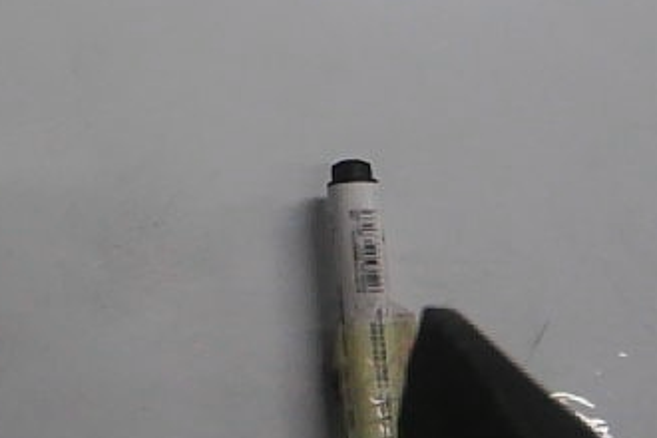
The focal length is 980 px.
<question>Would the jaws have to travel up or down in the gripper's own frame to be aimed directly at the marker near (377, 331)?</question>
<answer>Down</answer>
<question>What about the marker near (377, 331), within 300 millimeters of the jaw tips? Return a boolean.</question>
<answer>True</answer>
